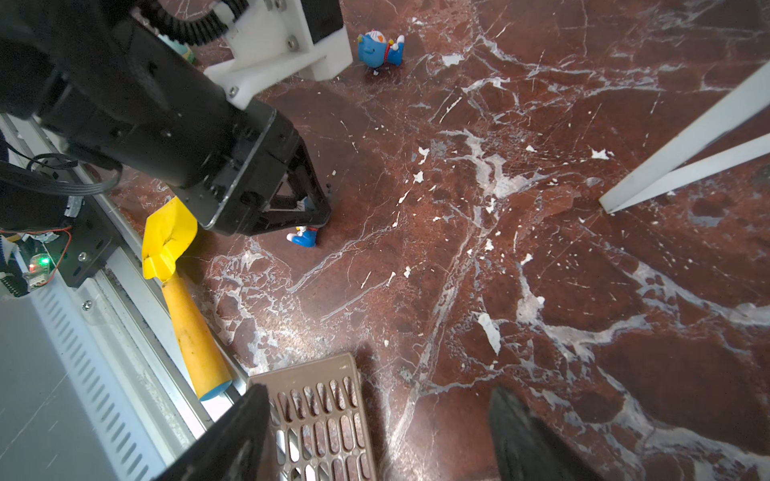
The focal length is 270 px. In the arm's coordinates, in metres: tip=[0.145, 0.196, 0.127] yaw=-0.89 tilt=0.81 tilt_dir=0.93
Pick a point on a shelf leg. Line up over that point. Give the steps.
Shelf leg: at (687, 136)
Spot straight below the gripper: (411, 363)
Offset right in the image ≈ 0.146 m
Offset up in the image ≈ 0.103 m
Image right, in the arm's axes = (cos(yaw), sin(yaw)) = (cos(-0.89), sin(-0.89)) = (0.629, -0.777)
Image up, in the arm's axes = (-sin(yaw), cos(yaw)) = (0.777, 0.629)
Move = offset right × image right + offset up × image up = 0.146 × (0.629, -0.777) + 0.103 × (0.777, 0.629) = (0.172, -0.049) m
Goal = tip + move = (0.145, 0.196) + (0.172, -0.049) = (0.317, 0.147) m
Length of the move = √(0.172² + (-0.049)²) = 0.179 m
Lined up already (within 0.02 m)? 0.179 ≥ 0.02, so no
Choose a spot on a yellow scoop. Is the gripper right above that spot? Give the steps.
Yellow scoop: at (169, 233)
Spot straight below the gripper: (411, 363)
Offset right in the image ≈ -0.220 m
Offset up in the image ≈ 0.106 m
Image right, in the arm's axes = (cos(yaw), sin(yaw)) = (cos(-0.89), sin(-0.89)) = (0.629, -0.777)
Image up, in the arm's axes = (-sin(yaw), cos(yaw)) = (0.777, 0.629)
Move = offset right × image right + offset up × image up = -0.220 × (0.629, -0.777) + 0.106 × (0.777, 0.629) = (-0.056, 0.238) m
Goal = tip + move = (0.145, 0.196) + (-0.056, 0.238) = (0.089, 0.434) m
Length of the move = √((-0.056)² + 0.238²) = 0.244 m
Lined up (within 0.02 m)? 0.244 ≥ 0.02, so no
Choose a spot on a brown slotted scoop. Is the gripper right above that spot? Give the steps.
Brown slotted scoop: at (325, 412)
Spot straight below the gripper: (411, 363)
Offset right in the image ≈ -0.066 m
Offset up in the image ≈ -0.033 m
Image right, in the arm's axes = (cos(yaw), sin(yaw)) = (cos(-0.89), sin(-0.89)) = (0.629, -0.777)
Image up, in the arm's axes = (-sin(yaw), cos(yaw)) = (0.777, 0.629)
Move = offset right × image right + offset up × image up = -0.066 × (0.629, -0.777) + (-0.033) × (0.777, 0.629) = (-0.067, 0.031) m
Goal = tip + move = (0.145, 0.196) + (-0.067, 0.031) = (0.078, 0.227) m
Length of the move = √((-0.067)² + 0.031²) = 0.074 m
Lined up (within 0.02 m)? 0.074 ≥ 0.02, so no
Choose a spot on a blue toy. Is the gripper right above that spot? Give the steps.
Blue toy: at (376, 49)
Spot straight below the gripper: (411, 363)
Offset right in the image ≈ -0.018 m
Offset up in the image ≈ 0.270 m
Image right, in the arm's axes = (cos(yaw), sin(yaw)) = (cos(-0.89), sin(-0.89)) = (0.629, -0.777)
Image up, in the arm's axes = (-sin(yaw), cos(yaw)) = (0.777, 0.629)
Move = offset right × image right + offset up × image up = -0.018 × (0.629, -0.777) + 0.270 × (0.777, 0.629) = (0.198, 0.184) m
Goal = tip + move = (0.145, 0.196) + (0.198, 0.184) = (0.343, 0.380) m
Length of the move = √(0.198² + 0.184²) = 0.270 m
Lined up (within 0.02 m)? 0.270 ≥ 0.02, so no
